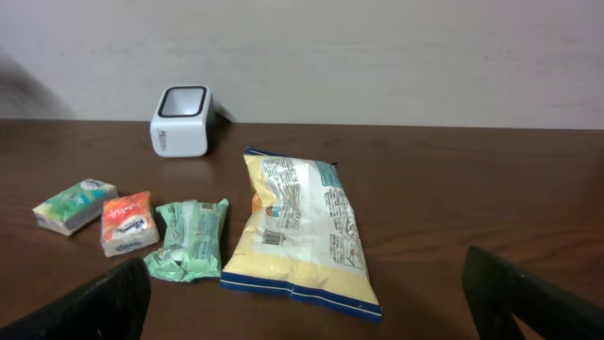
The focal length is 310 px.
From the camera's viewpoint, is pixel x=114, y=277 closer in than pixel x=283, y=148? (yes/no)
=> yes
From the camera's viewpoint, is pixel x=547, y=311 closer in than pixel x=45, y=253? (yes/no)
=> yes
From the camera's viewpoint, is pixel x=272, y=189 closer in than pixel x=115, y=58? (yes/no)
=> yes
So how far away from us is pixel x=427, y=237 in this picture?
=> 33.7 cm
